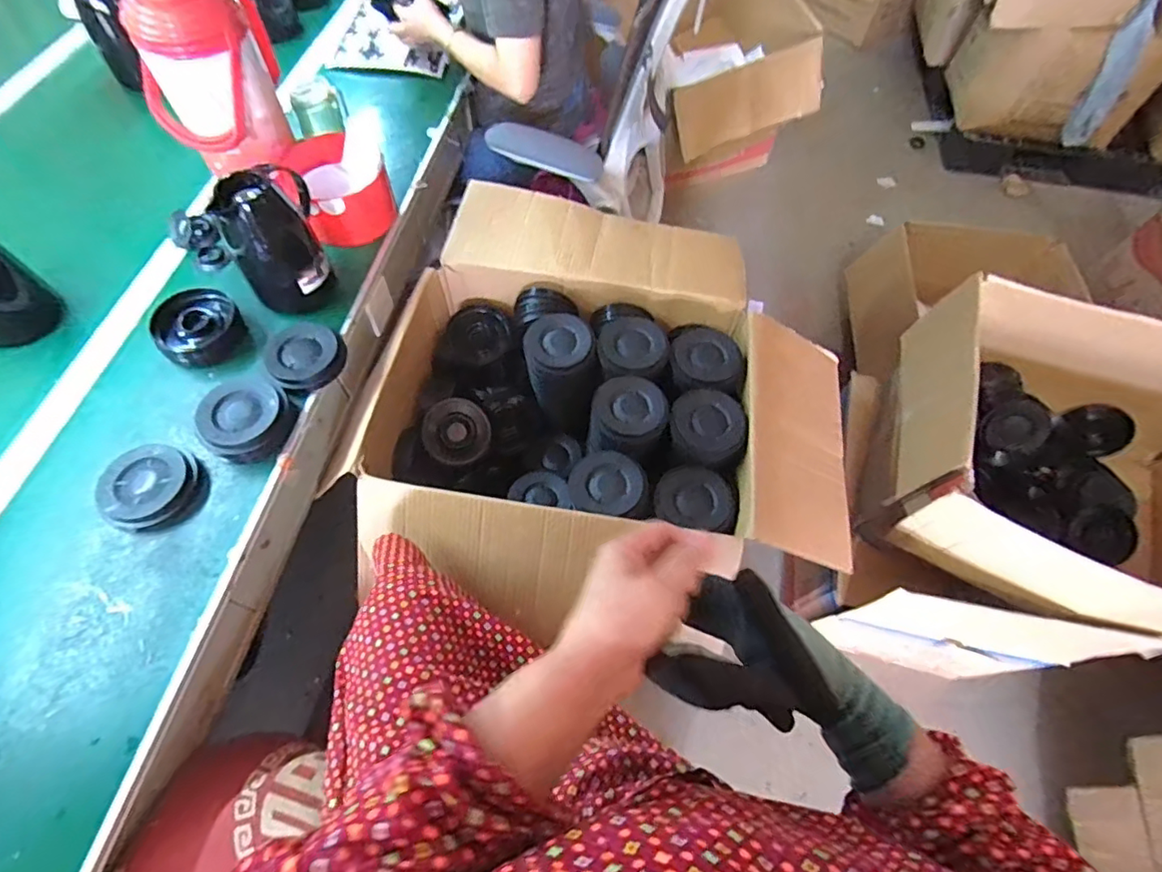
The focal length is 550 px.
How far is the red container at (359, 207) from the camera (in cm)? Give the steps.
Endpoints: (321, 135), (370, 244)
Real size ~ 21.7 cm
Apparent size = sqrt((370 - 321)**2 + (244 - 135)**2) = 120 px
Depth = focal length * real size / apparent size = 550 * 21.7 / 120 = 99.5 cm
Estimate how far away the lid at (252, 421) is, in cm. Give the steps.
Endpoints: (194, 420), (297, 420)
Real size ~ 15.0 cm
Apparent size = 297 - 194 = 103 px
Depth = focal length * real size / apparent size = 550 * 15.0 / 103 = 80.1 cm
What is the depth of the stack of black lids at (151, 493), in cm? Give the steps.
Endpoints: (94, 488), (207, 488)
Real size ~ 15.4 cm
Apparent size = 207 - 94 = 113 px
Depth = focal length * real size / apparent size = 550 * 15.4 / 113 = 75.0 cm
